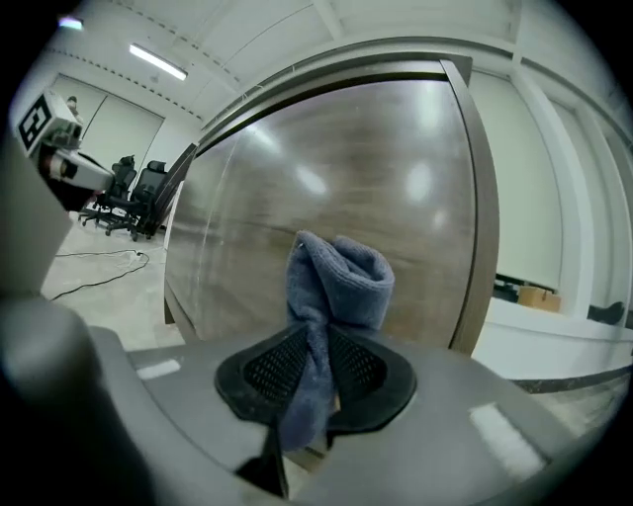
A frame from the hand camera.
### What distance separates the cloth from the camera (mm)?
94 millimeters

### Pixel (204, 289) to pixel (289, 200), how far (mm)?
220 millimeters

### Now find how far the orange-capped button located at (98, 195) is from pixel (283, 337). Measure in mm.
orange-capped button not visible

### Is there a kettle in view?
no

